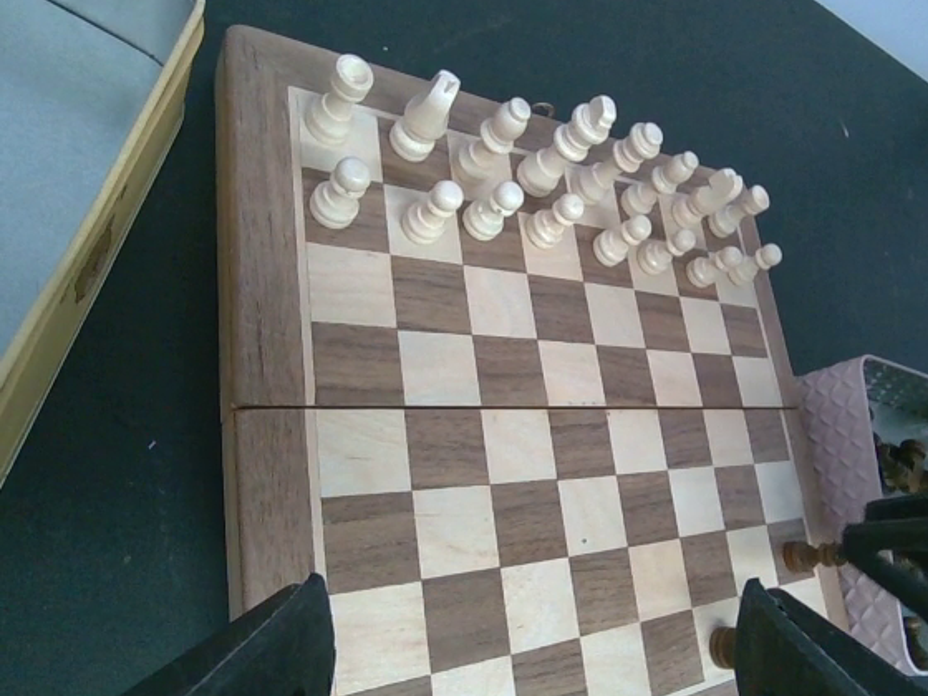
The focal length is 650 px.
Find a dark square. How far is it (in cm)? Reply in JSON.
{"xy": [466, 617], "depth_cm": 22.0}
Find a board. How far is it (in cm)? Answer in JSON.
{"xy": [532, 454], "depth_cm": 25.1}
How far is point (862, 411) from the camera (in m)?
0.353
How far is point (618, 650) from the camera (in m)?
0.250
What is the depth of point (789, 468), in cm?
33.9
